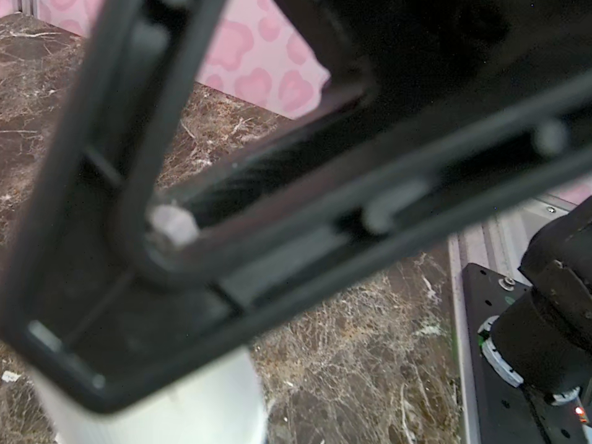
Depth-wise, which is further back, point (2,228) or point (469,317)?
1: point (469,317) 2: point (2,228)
1: point (469,317)
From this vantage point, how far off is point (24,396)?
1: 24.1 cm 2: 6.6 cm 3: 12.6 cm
1: 24.1 cm
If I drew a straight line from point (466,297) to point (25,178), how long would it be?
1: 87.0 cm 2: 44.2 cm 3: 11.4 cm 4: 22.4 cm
2: 44.2 cm
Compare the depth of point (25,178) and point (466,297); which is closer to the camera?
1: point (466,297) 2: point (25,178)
2: point (25,178)
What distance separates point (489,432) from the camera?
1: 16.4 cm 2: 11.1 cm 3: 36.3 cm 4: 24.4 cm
3: 36.3 cm
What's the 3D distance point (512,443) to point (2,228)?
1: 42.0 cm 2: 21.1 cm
1: 42.0 cm
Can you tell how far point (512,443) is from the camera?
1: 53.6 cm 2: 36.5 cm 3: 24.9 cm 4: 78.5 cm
2: 36.5 cm
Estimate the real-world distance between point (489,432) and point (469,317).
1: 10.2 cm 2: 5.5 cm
1: 10.2 cm
